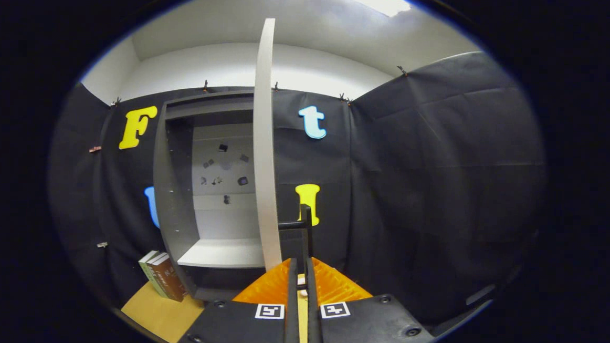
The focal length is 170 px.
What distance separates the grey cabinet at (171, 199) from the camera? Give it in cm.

Its depth is about 46.4 cm.

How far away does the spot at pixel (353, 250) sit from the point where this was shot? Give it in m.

It's roughly 1.229 m from the lens.

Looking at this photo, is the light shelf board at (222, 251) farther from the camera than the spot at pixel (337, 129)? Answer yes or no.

no

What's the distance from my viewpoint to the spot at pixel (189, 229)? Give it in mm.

Estimated at 561 mm.

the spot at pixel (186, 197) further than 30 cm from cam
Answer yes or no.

yes

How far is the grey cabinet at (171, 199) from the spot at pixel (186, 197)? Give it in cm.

Roughly 13.9 cm in a straight line.

